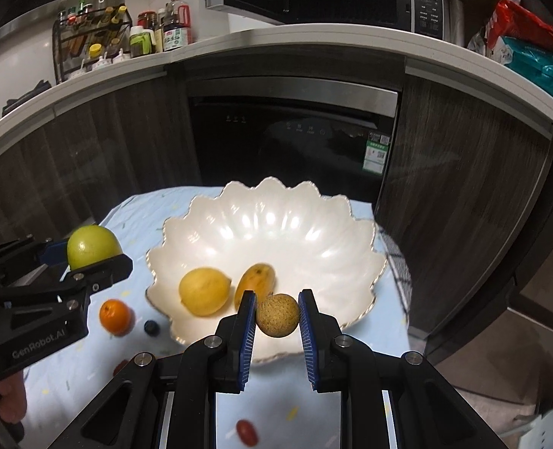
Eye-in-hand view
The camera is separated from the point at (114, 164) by 0.535 m.
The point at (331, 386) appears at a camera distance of 0.064 m.
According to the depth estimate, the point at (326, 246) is 0.328 m from the camera.
